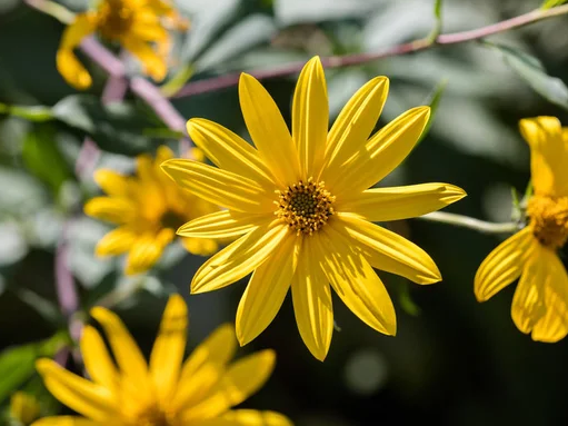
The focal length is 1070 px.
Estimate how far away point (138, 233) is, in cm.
33.1
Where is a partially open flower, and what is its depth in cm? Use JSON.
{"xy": [147, 213], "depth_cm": 33.1}
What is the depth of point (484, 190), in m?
0.430
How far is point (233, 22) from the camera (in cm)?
36.5
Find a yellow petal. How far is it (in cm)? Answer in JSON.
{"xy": [401, 201], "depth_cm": 26.7}
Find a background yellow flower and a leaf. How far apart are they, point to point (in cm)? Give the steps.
Background yellow flower: at (544, 233), depth ≈ 28.0 cm
Leaf: at (112, 124), depth ≈ 30.8 cm
Gap across the image ≈ 12.0 cm
Depth gap = 30.8 − 28.0 = 2.8 cm
Straight-line distance = √(gap across the image² + depth gap²) = √(12.0² + 2.8²) = 12.3 cm
